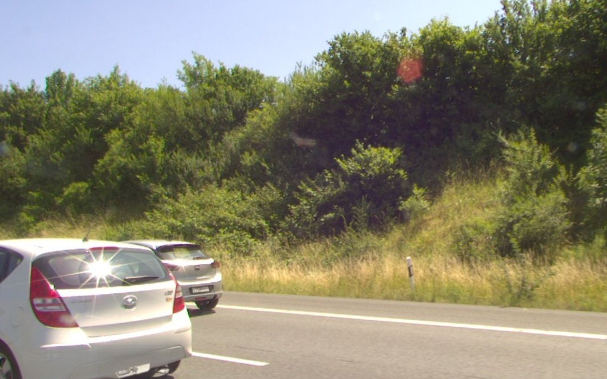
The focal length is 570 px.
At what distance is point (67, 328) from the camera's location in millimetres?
4913

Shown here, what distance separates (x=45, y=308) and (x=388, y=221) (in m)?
17.1

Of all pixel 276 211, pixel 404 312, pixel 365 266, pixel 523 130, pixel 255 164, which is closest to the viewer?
pixel 404 312

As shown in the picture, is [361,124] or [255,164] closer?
[361,124]

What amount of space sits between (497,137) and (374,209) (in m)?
5.95

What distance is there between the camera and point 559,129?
22726mm

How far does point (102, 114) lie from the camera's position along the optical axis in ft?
131

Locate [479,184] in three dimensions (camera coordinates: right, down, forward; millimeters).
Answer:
(6809, -195, 21708)

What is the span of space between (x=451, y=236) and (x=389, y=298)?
486 cm

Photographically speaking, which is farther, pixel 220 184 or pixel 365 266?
pixel 220 184

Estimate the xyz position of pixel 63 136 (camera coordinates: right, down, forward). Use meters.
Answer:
(-16.88, -3.54, 42.94)

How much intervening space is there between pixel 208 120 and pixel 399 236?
56.9 feet

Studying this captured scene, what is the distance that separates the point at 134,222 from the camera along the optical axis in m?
28.7

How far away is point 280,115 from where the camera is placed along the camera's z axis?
94.7ft

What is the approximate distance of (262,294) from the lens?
51.1ft

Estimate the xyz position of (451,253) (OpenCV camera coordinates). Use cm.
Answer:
(440, 181, 1658)

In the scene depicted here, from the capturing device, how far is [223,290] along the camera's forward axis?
1155 centimetres

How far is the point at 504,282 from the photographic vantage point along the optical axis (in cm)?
1313

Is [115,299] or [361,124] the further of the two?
[361,124]

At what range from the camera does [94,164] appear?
41.5 meters

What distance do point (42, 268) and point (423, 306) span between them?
28.3ft

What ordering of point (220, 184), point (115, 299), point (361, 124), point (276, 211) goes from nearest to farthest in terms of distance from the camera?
point (115, 299) < point (276, 211) < point (361, 124) < point (220, 184)

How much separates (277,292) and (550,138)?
1266cm
